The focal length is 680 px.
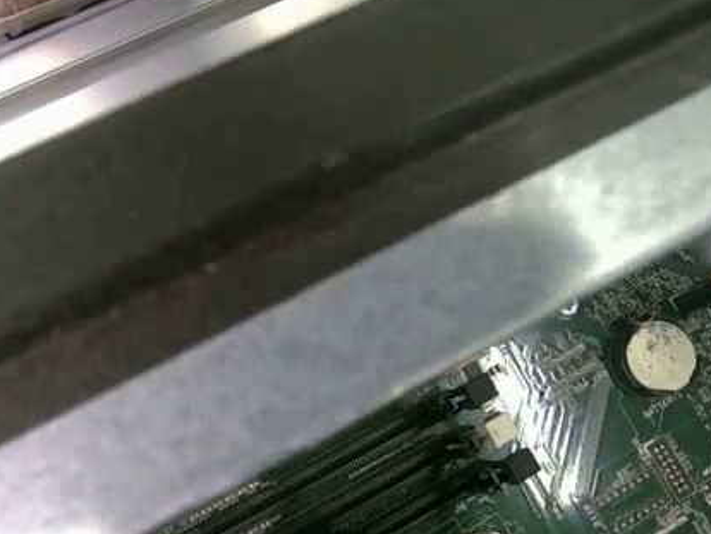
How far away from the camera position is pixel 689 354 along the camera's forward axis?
0.636ft

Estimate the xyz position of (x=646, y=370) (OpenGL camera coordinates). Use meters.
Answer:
(0.079, -0.028, -0.191)

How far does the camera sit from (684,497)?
191 millimetres

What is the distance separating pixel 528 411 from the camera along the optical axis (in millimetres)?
190

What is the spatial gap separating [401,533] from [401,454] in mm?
20

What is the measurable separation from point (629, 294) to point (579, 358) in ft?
0.081

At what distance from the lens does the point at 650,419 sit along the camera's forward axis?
0.194 metres

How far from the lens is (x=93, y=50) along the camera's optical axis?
8.72 inches

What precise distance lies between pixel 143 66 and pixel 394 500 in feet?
0.518

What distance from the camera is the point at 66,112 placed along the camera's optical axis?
0.215m

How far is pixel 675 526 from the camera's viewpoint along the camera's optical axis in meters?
0.188

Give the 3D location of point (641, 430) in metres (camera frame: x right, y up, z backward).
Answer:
(0.079, -0.045, -0.193)

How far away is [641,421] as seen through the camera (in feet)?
0.636

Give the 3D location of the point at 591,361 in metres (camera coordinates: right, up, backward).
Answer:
(0.066, -0.027, -0.196)

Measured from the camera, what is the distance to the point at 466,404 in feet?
0.568
